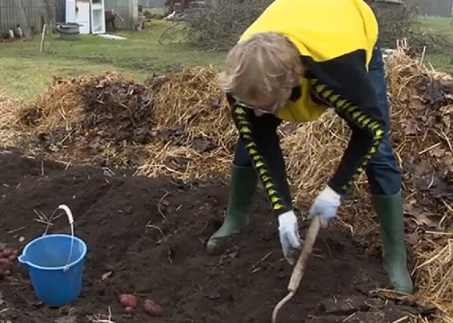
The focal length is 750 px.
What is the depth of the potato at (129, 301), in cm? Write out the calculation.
Edges: (119, 300), (137, 300)
Real size ≈ 6.8 cm
Size in the image = 137 - 119 = 18 px
Distance from the camera = focal length · real size / size in the image = 750 · 6.8 / 18 = 283.3 cm
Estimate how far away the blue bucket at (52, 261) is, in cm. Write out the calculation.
Edges: (59, 205), (59, 306)
Real size ≈ 38.4 cm
Size in the image = 306 - 205 = 101 px
Distance from the camera = focal length · real size / size in the image = 750 · 38.4 / 101 = 285.1 cm
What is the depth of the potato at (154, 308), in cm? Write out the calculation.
Edges: (143, 302), (162, 314)
Real size ≈ 8.6 cm
Size in the image = √((162 - 143)² + (314 - 302)²) = 22 px
Distance from the camera = focal length · real size / size in the image = 750 · 8.6 / 22 = 293.2 cm
